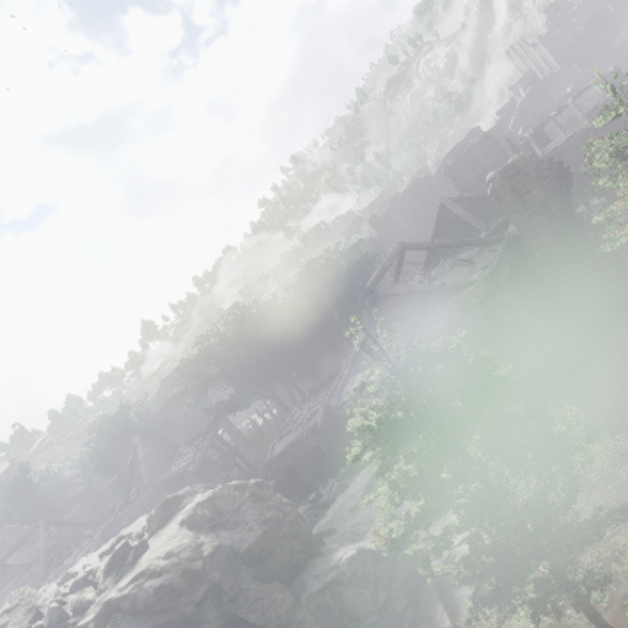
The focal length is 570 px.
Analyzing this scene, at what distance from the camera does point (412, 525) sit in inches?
441

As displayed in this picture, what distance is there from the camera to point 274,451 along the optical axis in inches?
1437

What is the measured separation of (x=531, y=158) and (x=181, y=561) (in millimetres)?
20377

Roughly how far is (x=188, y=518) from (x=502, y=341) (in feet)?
47.8

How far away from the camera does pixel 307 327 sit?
48758 mm

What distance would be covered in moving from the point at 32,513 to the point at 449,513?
71950mm

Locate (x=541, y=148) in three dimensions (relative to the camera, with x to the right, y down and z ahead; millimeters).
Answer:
(21842, -15776, 52876)

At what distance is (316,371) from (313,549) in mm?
39743

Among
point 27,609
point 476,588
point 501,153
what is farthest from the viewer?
point 501,153

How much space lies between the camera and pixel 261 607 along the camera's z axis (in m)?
14.7

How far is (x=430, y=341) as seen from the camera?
25.6 m

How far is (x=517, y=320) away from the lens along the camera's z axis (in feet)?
76.2

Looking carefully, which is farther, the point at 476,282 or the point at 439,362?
the point at 476,282

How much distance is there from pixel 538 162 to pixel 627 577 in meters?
17.0

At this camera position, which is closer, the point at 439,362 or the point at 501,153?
the point at 439,362

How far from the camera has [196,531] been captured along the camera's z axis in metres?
16.2

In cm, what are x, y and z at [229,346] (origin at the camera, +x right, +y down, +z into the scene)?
(-740, 297, 5154)

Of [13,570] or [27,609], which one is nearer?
[27,609]

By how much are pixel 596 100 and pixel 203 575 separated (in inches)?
2082

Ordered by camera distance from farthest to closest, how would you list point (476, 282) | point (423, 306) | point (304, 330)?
1. point (304, 330)
2. point (423, 306)
3. point (476, 282)

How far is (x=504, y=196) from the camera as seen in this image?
80.4ft

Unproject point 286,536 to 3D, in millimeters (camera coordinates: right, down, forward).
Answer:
(-771, 6691, 17136)

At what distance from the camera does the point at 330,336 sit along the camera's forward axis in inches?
1912
